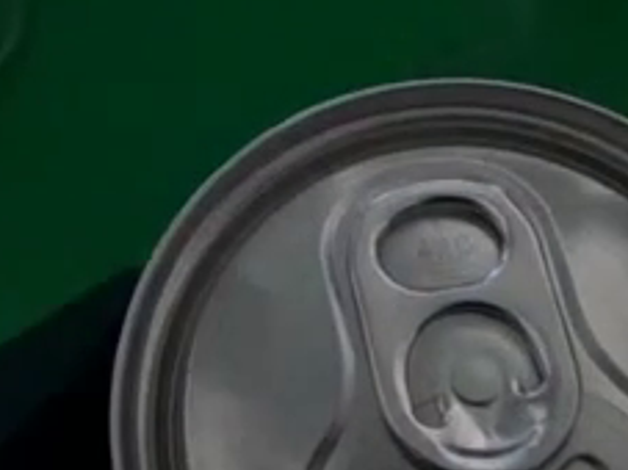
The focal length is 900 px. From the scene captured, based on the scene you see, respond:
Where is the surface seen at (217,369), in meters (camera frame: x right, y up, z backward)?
(-0.008, -0.011, -0.075)

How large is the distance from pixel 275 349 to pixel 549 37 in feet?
0.70

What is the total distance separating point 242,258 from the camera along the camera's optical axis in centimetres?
7.8

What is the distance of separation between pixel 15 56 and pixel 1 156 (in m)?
0.04

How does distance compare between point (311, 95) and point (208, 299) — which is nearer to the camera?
point (208, 299)

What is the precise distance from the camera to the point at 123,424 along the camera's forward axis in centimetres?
7.3

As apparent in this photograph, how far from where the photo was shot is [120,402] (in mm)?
79

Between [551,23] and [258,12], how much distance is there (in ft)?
0.30

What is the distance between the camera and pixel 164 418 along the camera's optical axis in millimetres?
73

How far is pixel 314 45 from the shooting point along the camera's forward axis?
27.3 cm

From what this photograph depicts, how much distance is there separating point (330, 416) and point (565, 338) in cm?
2.0

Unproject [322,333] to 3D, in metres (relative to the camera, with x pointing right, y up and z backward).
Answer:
(0.001, -0.008, -0.075)

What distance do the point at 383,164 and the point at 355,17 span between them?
0.20 meters

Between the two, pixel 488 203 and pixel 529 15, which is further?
pixel 529 15

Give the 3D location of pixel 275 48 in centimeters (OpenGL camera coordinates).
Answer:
(-1.2, 5.8, -27.4)

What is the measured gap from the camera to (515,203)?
0.08m

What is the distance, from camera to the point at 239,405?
0.240 ft

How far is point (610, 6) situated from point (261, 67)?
108mm

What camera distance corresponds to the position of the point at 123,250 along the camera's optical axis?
0.26 m

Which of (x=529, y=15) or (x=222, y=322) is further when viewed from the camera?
(x=529, y=15)

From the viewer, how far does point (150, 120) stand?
0.27 meters
